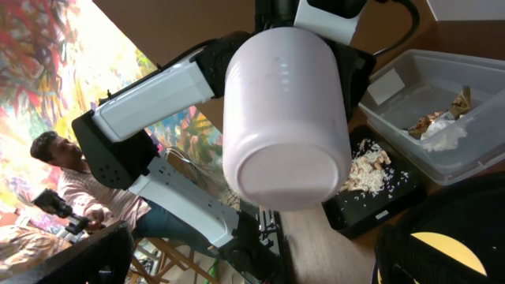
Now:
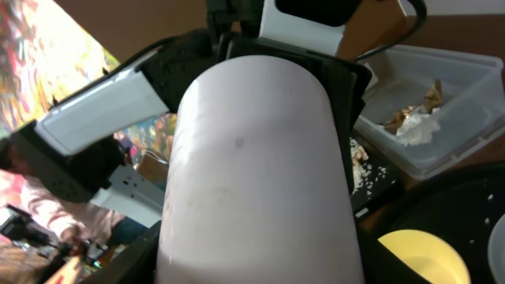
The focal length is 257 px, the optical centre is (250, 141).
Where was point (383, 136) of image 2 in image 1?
[406, 140]
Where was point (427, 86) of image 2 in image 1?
[455, 92]
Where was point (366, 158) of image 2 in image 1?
[389, 162]
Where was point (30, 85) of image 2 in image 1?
[70, 84]
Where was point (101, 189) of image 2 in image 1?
[141, 176]
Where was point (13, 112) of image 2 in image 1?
[54, 108]
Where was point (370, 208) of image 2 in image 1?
[390, 211]
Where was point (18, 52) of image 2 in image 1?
[61, 53]
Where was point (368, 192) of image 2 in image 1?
[390, 196]
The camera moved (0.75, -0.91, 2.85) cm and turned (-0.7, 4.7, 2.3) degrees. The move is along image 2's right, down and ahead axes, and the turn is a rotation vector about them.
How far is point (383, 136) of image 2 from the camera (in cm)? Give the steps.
Match in image 1: (406, 140)
Lens distortion: small
Without the rotation = (406, 140) rotated by (0.7, -4.7, -2.3) degrees = (378, 131)
Disparity in x = 378 − 383 = -5 px, too small to triangulate
Estimated depth ≈ 45.9 cm
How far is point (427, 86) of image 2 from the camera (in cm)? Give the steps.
Match in image 1: (455, 92)
Lens distortion: small
Without the rotation = (455, 92) rotated by (0.7, -4.7, -2.3) degrees = (421, 84)
Disparity in x = 421 − 427 = -6 px, too small to triangulate
Estimated depth ≈ 58.0 cm
